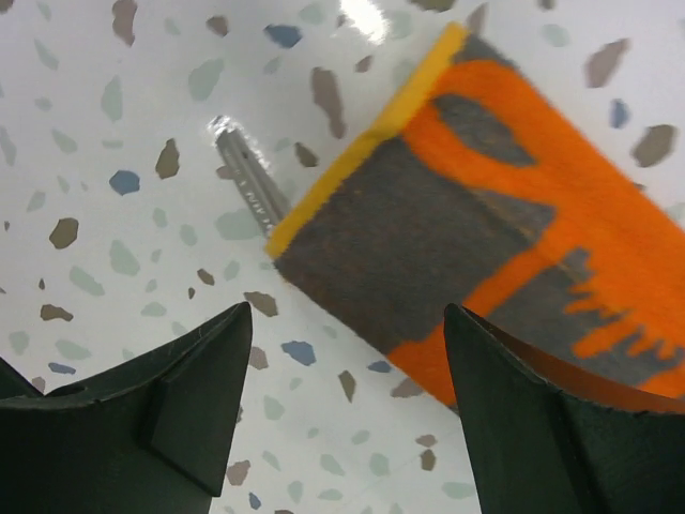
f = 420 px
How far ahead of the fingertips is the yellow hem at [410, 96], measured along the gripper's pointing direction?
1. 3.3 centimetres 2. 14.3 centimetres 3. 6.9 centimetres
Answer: 3
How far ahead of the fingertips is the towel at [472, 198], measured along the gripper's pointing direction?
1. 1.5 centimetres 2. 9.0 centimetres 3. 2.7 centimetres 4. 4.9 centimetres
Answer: 4
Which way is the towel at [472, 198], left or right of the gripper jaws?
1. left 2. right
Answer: 2
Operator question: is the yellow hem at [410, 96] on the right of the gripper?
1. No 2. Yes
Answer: 2
